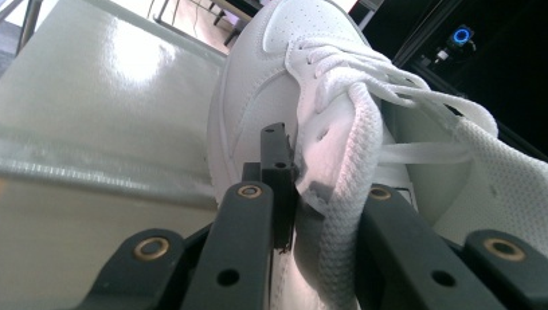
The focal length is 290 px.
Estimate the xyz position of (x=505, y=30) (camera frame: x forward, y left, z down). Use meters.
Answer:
(1.106, -0.899, -0.485)

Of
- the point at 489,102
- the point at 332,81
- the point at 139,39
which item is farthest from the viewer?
the point at 489,102

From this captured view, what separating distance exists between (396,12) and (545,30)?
0.548 meters

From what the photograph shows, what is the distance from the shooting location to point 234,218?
6.8cm

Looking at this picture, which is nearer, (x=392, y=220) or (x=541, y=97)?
(x=392, y=220)

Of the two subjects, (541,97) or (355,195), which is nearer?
(355,195)

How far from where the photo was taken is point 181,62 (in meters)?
0.328

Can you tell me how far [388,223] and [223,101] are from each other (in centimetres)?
12.4

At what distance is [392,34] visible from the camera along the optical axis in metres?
1.346

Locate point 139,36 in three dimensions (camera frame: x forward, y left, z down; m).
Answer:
(0.310, 0.144, -0.126)

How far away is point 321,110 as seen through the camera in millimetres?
100

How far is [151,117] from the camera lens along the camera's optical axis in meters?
0.239

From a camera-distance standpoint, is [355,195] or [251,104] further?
[251,104]

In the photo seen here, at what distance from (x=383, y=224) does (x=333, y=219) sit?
0.52 inches

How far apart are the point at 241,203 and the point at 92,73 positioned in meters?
0.224

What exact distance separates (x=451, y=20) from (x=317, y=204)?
1.440m

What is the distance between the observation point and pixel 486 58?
44.91 inches

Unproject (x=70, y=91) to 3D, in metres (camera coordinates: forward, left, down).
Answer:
(0.210, 0.146, -0.045)

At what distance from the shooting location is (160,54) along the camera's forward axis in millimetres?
312

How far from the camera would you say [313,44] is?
0.467 ft

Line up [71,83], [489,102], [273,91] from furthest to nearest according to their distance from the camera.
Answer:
[489,102], [71,83], [273,91]

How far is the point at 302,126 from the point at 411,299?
0.066m

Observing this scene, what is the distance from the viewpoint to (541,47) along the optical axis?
1013mm
